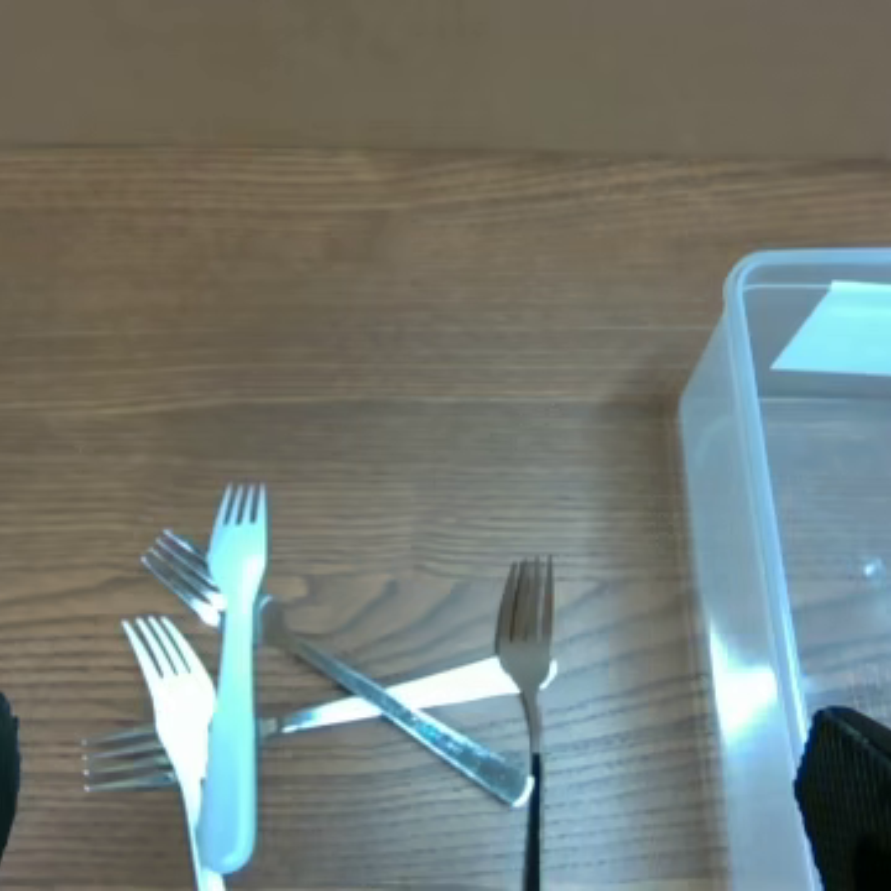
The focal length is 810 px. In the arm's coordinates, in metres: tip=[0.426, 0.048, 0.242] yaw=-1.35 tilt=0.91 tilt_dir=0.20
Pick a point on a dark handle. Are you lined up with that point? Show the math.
Dark handle: pixel (535, 808)
Where the gripper would land, going straight down: (393, 804)
Gap right in the image ≈ 0.057 m
Gap up in the image ≈ -0.001 m
Image right, in the arm's axes = (cos(yaw), sin(yaw)) = (cos(-1.35), sin(-1.35)) = (0.219, -0.976)
Image up, in the arm's axes = (-sin(yaw), cos(yaw)) = (0.976, 0.219)
Move = gap right × image right + gap up × image up = 0.057 × (0.219, -0.976) + (-0.001) × (0.976, 0.219) = (0.012, -0.056) m
Goal = tip + move = (0.426, 0.048) + (0.012, -0.056) = (0.438, -0.008) m
Distance to move = √(0.012² + (-0.056)²) = 0.057 m
Lined up (within 0.02 m)? 0.057 ≥ 0.02, so no
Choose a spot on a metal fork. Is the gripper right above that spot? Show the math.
Metal fork: pixel (523, 634)
Where the gripper would land, going straight down: (393, 804)
Gap right in the image ≈ 0.056 m
Gap up in the image ≈ 0.068 m
Image right, in the arm's axes = (cos(yaw), sin(yaw)) = (cos(-1.35), sin(-1.35)) = (0.219, -0.976)
Image up, in the arm's axes = (-sin(yaw), cos(yaw)) = (0.976, 0.219)
Move = gap right × image right + gap up × image up = 0.056 × (0.219, -0.976) + 0.068 × (0.976, 0.219) = (0.079, -0.040) m
Goal = tip + move = (0.426, 0.048) + (0.079, -0.040) = (0.505, 0.008) m
Distance to move = √(0.079² + (-0.040)²) = 0.089 m
Lined up (within 0.02 m)? 0.089 ≥ 0.02, so no
